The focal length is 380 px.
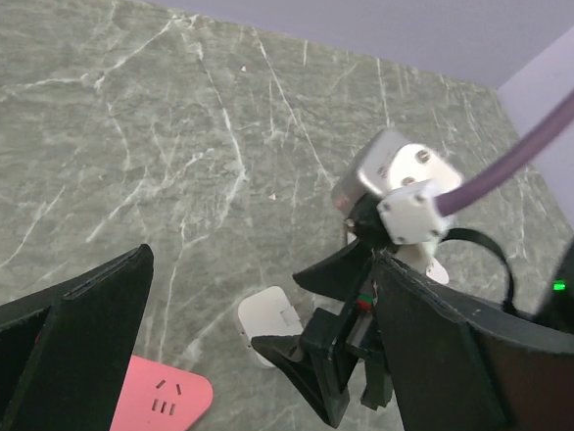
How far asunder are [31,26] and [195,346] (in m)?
0.375

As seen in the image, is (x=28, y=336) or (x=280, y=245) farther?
(x=280, y=245)

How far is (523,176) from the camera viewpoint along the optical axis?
718 millimetres

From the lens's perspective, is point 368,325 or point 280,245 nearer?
point 368,325

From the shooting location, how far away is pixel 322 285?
0.297 m

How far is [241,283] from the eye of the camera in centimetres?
37.1

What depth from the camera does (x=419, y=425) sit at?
3.93 inches

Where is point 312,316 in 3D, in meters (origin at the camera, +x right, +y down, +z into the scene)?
(0.012, 0.048, 0.183)

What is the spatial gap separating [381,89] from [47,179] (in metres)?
0.512

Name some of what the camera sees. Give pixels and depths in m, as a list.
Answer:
- pink block (160, 411): 0.262 m

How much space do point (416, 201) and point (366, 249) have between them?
0.108 m

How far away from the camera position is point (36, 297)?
9.4 cm

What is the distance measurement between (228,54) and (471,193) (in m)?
0.461

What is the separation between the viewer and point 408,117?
637 millimetres

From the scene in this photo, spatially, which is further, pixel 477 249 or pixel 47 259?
pixel 477 249

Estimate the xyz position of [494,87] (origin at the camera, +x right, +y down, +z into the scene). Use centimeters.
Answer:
(45.3, -28.0, 84.3)

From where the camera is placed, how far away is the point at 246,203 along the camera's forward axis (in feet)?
1.364

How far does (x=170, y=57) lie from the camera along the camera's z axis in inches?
18.28
